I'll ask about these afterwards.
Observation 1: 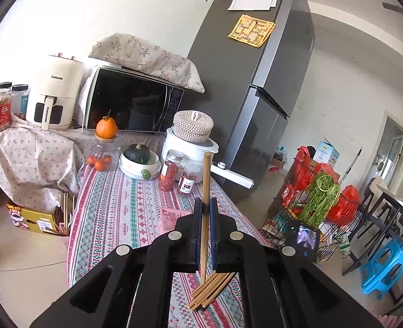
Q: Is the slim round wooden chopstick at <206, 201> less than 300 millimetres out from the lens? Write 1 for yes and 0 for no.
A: 1
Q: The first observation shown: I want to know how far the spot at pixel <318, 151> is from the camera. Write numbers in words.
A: One thousand fourteen millimetres
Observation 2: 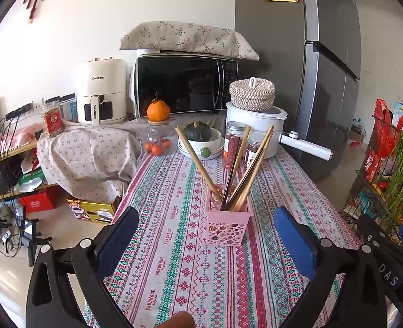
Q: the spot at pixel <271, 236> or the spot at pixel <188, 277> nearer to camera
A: The spot at pixel <188, 277>
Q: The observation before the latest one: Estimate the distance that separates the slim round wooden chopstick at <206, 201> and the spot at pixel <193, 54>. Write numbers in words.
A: One thousand one hundred thirty-three millimetres
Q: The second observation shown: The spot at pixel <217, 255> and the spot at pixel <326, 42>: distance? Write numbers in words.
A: Eight hundred sixty-seven millimetres
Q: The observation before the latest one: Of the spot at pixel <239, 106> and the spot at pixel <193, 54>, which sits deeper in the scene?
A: The spot at pixel <193, 54>
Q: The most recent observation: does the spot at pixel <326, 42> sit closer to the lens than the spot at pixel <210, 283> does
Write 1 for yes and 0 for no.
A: 0
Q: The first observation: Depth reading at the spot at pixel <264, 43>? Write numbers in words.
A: Six hundred fifty-five millimetres
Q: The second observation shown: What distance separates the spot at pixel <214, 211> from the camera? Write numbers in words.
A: Two hundred forty-nine millimetres
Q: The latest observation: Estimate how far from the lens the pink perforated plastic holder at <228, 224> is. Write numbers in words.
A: Two hundred sixty-five millimetres
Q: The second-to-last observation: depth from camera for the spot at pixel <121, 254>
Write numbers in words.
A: Sixty-three millimetres
